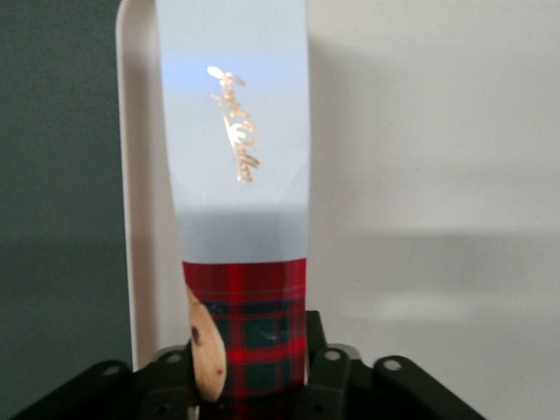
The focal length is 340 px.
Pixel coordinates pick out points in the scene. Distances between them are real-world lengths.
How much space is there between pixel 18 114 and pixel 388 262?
0.205m

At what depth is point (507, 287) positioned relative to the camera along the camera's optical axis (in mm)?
179

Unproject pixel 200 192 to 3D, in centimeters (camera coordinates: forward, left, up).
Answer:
(8.6, 2.1, 0.5)

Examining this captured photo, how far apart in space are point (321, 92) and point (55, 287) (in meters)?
0.179

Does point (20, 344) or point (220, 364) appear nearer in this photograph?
point (220, 364)

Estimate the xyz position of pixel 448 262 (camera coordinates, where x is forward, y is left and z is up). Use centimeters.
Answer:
(17.8, -8.7, -2.5)

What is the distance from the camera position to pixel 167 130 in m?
0.084

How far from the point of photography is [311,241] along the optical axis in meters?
0.177

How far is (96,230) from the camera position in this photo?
18.3cm

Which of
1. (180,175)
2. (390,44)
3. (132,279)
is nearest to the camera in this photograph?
(180,175)

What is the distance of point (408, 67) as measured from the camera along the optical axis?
0.161 meters

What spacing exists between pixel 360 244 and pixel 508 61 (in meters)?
0.112

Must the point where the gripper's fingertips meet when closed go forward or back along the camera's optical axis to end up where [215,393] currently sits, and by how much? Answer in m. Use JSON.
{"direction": "back", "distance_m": 0.067}

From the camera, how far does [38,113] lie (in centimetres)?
17.2

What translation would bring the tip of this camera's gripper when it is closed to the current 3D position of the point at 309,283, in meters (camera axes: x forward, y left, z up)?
(0.018, -0.026, 0.015)

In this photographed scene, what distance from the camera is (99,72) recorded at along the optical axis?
0.550ft

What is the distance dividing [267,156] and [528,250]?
163 mm

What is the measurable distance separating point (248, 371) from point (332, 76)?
0.439ft

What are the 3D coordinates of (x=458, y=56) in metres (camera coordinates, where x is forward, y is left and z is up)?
(0.160, -0.083, 0.075)

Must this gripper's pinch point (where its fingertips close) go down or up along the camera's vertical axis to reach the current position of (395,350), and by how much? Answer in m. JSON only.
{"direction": "down", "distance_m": 0.023}

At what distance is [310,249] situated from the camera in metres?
0.178

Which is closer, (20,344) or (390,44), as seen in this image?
(390,44)

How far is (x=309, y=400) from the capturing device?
8.6cm

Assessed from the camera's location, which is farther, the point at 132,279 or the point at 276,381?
the point at 132,279

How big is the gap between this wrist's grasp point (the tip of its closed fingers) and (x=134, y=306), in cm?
7.0

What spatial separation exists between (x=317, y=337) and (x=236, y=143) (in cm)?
8.3

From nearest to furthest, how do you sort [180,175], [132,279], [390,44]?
[180,175]
[390,44]
[132,279]
